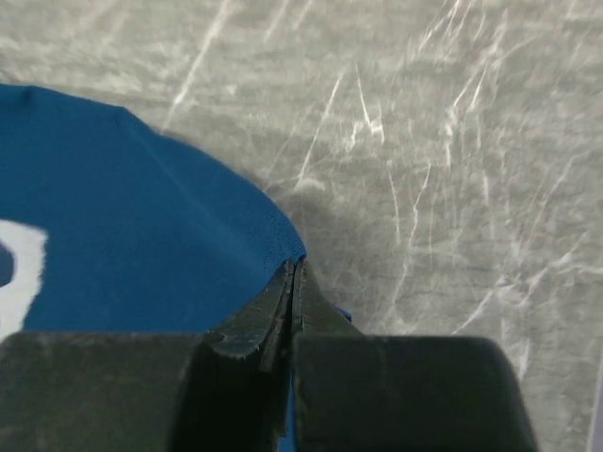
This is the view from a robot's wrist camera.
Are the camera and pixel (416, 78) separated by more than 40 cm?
No.
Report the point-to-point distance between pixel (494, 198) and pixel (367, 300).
Around 12.8 cm.
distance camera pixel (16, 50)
Around 30.5 cm.
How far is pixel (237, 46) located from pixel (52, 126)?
Around 16.1 cm.
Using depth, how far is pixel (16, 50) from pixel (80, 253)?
Around 18.2 cm.
